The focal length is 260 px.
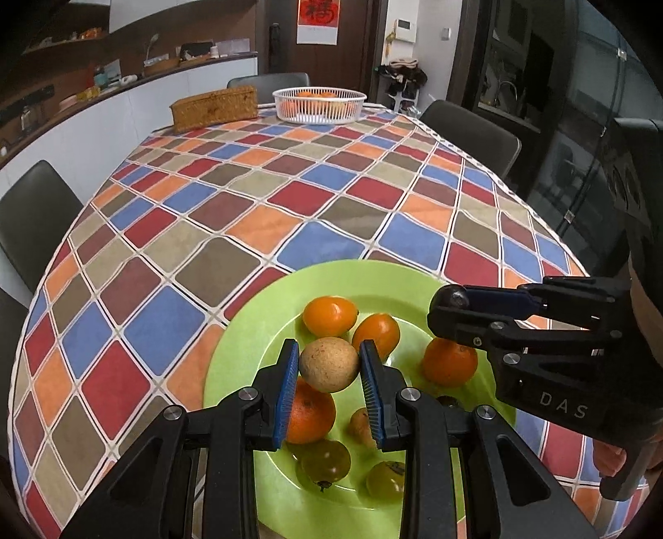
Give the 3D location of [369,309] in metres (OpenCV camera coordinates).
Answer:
(0.032, 0.022, 0.200)

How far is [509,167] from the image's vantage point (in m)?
0.422

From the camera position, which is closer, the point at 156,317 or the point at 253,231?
the point at 156,317

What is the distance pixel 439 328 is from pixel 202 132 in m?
0.699

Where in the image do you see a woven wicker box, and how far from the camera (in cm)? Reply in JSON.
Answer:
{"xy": [214, 108], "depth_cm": 53.1}

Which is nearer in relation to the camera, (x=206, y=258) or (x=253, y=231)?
(x=206, y=258)

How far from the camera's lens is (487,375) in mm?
155

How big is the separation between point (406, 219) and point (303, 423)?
257mm

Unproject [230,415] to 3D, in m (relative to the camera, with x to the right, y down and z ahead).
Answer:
(-0.031, 0.043, 0.069)

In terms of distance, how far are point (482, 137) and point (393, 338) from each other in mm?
607

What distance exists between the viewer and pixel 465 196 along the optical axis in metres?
0.360

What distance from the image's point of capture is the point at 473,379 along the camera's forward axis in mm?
158

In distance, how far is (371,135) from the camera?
1.682 ft

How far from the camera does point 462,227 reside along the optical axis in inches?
11.73

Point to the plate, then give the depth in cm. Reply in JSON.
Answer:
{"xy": [248, 332], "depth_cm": 16.9}

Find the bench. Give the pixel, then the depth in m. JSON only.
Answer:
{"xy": [290, 199], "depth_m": 0.310}

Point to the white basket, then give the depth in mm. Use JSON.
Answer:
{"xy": [318, 105], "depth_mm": 515}

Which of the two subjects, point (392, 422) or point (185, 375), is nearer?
point (392, 422)

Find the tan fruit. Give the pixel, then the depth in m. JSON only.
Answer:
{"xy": [328, 364], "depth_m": 0.108}

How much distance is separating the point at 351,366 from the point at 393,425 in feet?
0.135

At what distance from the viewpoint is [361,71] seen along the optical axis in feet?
5.343

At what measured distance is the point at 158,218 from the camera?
0.918 ft
